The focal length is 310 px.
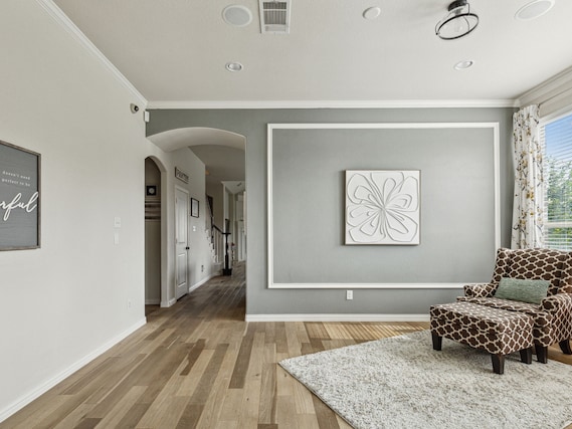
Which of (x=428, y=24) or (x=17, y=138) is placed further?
(x=428, y=24)

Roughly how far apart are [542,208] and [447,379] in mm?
2694

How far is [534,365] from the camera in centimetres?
272

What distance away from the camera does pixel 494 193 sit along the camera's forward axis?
416 cm

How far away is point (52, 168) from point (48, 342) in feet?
4.26

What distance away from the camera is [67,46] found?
243 centimetres

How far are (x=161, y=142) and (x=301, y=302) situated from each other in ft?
9.62

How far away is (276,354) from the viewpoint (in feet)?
9.68

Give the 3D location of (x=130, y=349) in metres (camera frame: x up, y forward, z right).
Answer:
(-1.35, 3.03, -1.57)

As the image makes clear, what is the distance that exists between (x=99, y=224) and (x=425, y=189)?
385 centimetres

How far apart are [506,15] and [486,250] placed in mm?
2761

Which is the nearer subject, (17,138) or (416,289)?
(17,138)

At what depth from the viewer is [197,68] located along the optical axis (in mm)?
3150

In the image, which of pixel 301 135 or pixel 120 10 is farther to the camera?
pixel 301 135

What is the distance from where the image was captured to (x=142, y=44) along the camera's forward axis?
271 centimetres

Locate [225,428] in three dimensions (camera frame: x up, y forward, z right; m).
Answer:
(-1.28, 1.83, -0.36)

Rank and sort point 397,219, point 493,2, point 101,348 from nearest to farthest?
1. point 493,2
2. point 101,348
3. point 397,219

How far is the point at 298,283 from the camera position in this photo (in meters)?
4.03

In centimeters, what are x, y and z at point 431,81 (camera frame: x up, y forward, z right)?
(151, 358, 165)

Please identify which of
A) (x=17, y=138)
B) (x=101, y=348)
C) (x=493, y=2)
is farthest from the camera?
(x=101, y=348)

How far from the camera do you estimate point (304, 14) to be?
2.39 metres

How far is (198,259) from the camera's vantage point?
22.1 feet

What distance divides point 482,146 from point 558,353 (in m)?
2.48
